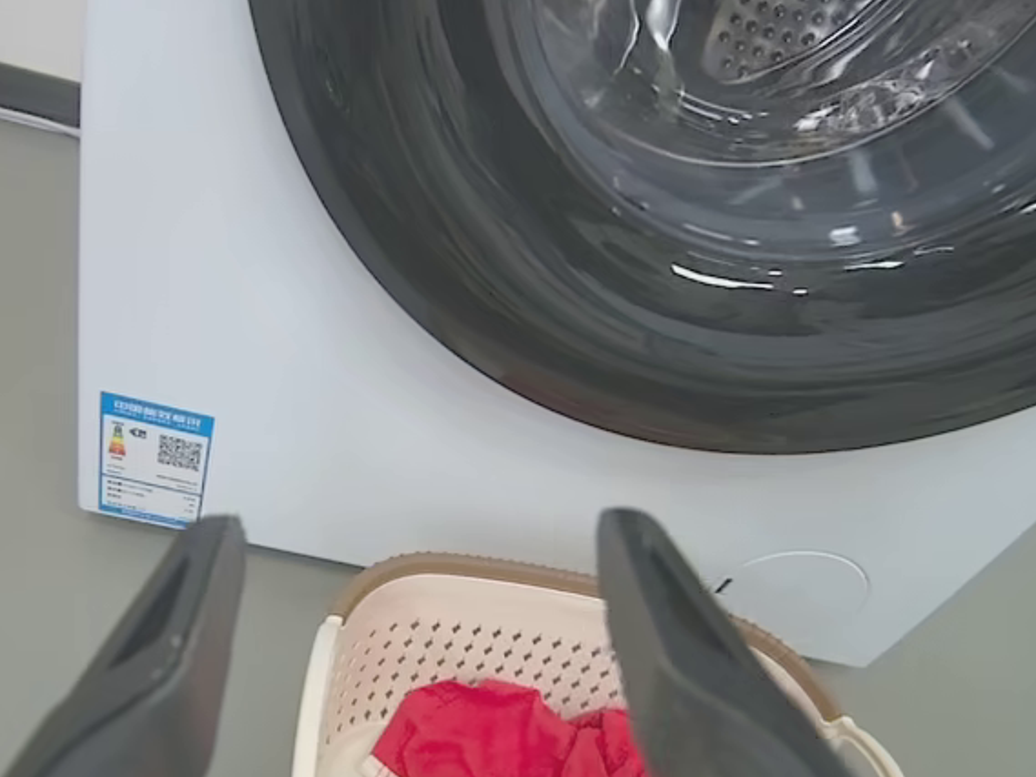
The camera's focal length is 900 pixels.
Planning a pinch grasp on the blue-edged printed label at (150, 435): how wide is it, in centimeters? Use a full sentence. To fit around the blue-edged printed label at (150, 435), the fingers should spread 7.5 cm.
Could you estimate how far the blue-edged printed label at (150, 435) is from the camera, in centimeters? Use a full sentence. In camera coordinates, the blue-edged printed label at (150, 435) has a depth of 60.3 cm.
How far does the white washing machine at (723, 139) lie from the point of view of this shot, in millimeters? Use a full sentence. The camera sees the white washing machine at (723, 139) at a depth of 459 mm.
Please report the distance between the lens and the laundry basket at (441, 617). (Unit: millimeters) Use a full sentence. Seen from the camera, the laundry basket at (441, 617) lies at a depth of 548 mm.
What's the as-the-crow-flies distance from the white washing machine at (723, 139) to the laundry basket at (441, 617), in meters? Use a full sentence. The Euclidean distance from the white washing machine at (723, 139) to the laundry basket at (441, 617) measures 0.311 m.
